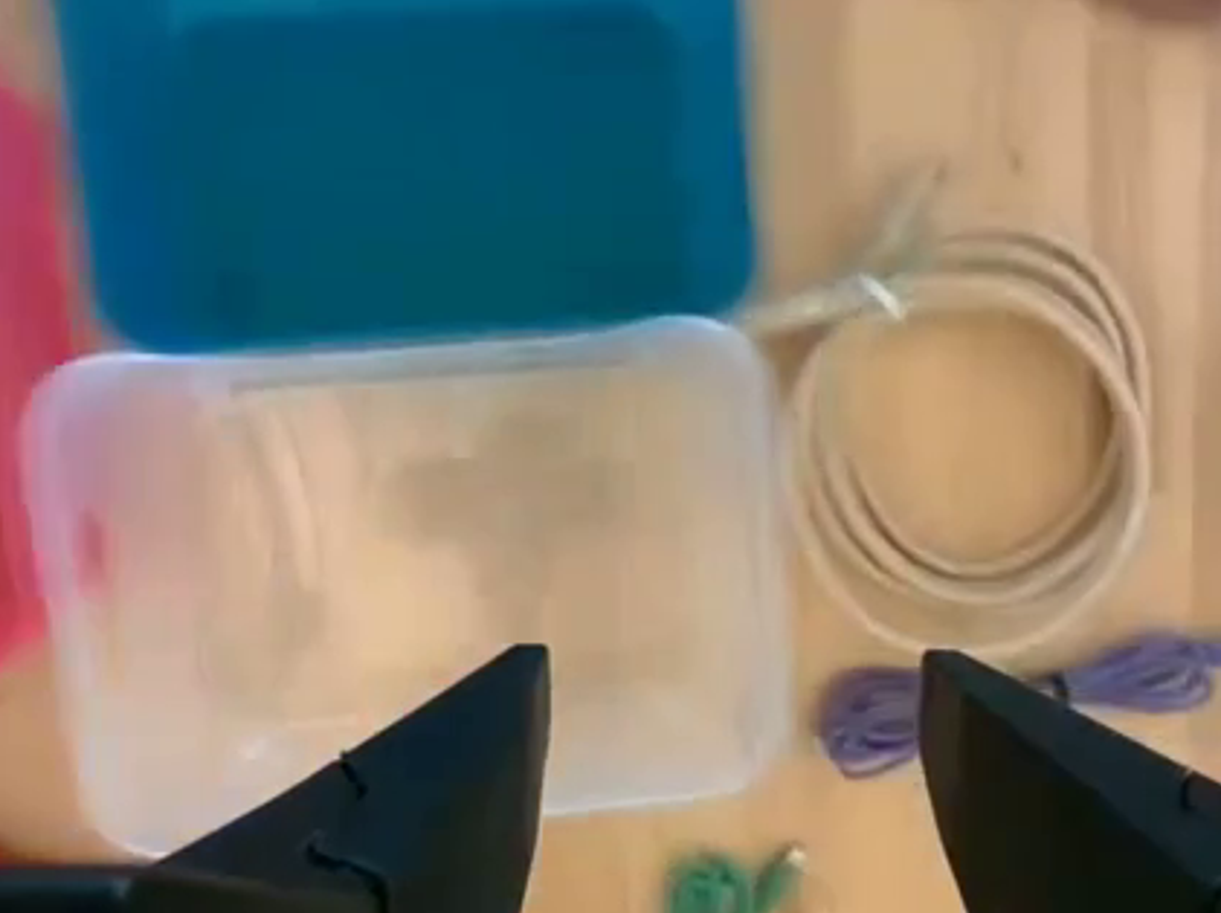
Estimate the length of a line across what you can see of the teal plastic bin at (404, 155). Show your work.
Actual size ≈ 22.2 cm
Opposite edges: (80, 176), (744, 139)
Apparent size = √((744 - 80)² + (176 - 139)²) = 665 px
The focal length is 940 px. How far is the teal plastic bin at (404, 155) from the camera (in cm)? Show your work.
Distance = focal length · actual size / apparent size = 940 · 22.2 / 665 = 31.4 cm
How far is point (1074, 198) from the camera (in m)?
0.35
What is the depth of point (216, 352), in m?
0.32
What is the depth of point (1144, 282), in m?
0.36
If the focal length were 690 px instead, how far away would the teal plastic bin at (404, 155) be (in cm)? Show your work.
Distance = focal length · actual size / apparent size = 690 · 22.2 / 665 = 23.0 cm
